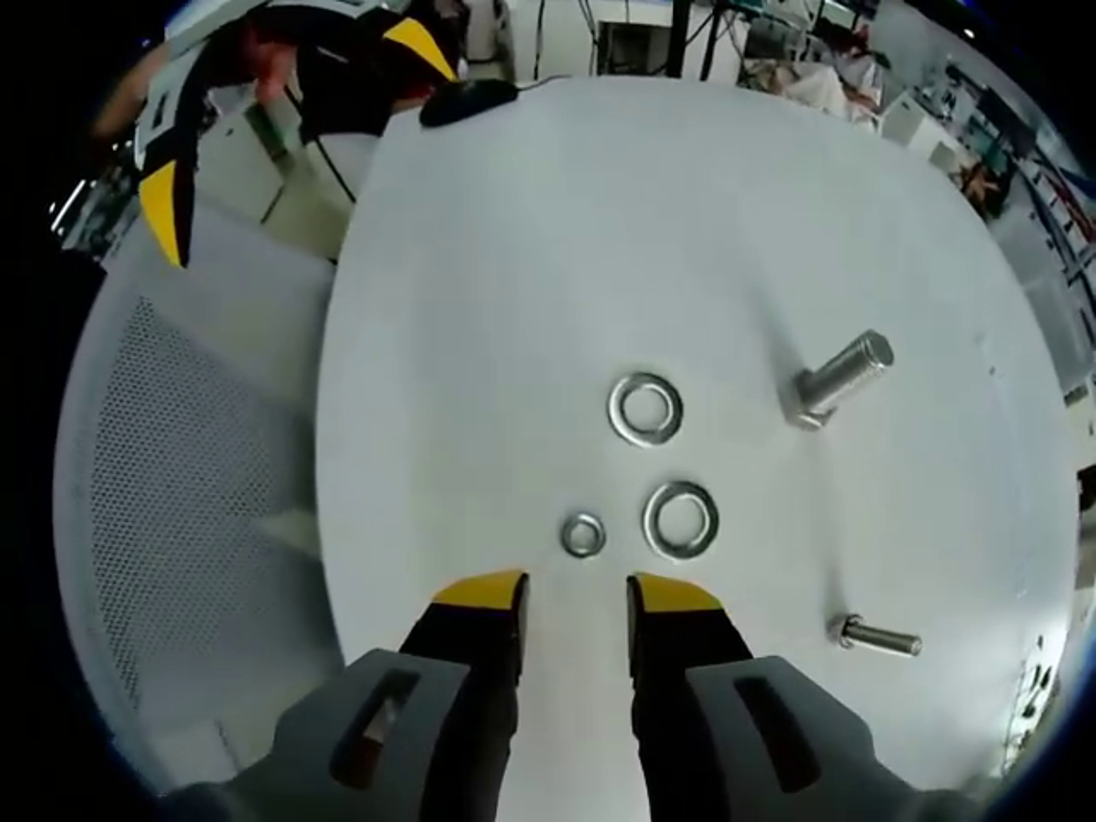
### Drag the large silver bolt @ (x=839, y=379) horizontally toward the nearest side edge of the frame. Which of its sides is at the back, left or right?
left

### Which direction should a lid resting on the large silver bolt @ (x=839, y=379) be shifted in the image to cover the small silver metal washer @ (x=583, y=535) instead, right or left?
left

